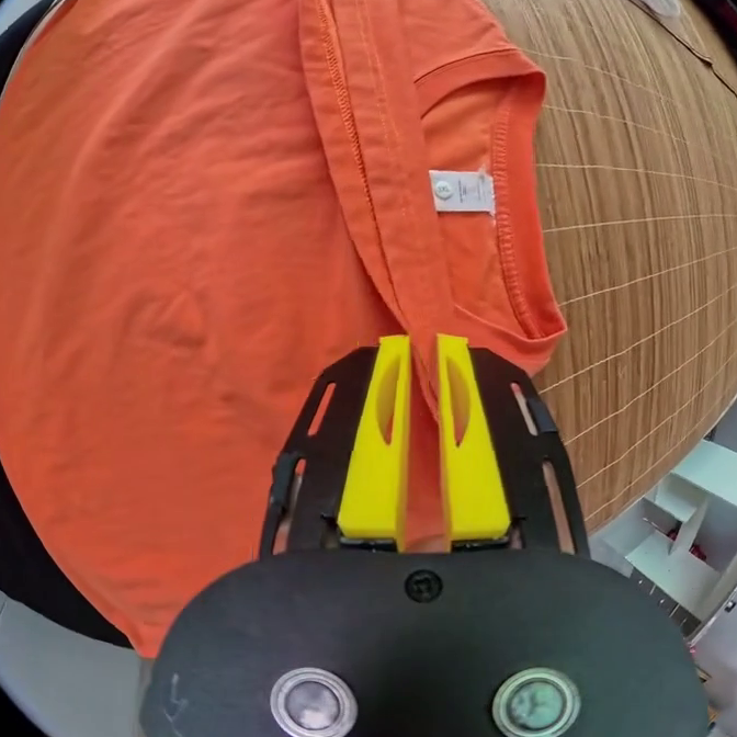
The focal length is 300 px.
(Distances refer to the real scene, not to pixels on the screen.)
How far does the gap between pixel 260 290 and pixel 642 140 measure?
1.242 ft

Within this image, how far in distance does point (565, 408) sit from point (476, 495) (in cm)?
21.4

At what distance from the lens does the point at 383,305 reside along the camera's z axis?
17.1 centimetres

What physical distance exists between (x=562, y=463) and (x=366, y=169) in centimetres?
16.7

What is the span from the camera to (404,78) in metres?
0.133

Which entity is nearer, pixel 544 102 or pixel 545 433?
pixel 545 433

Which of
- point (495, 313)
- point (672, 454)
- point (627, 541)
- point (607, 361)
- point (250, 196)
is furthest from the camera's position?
point (627, 541)

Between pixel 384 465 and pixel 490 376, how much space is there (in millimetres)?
45

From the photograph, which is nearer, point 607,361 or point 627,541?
point 607,361

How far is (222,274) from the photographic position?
15.0 cm

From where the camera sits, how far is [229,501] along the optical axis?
0.174 m

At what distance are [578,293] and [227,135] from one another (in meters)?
0.266

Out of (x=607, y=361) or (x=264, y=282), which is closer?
(x=264, y=282)

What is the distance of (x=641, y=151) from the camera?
173 mm

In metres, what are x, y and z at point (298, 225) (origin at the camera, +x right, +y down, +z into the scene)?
(-0.039, -0.075, 0.152)

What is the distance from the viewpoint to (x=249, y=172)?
139 mm

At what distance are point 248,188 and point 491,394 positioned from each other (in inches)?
6.09

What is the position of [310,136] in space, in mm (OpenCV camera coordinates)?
(-38, -125, 139)

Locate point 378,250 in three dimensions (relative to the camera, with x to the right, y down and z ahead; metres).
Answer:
(0.004, -0.065, 0.161)

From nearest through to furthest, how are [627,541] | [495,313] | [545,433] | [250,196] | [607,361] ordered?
[545,433], [250,196], [495,313], [607,361], [627,541]

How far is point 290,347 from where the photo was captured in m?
0.167

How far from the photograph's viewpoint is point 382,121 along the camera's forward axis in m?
0.141

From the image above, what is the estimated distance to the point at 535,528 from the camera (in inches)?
2.14
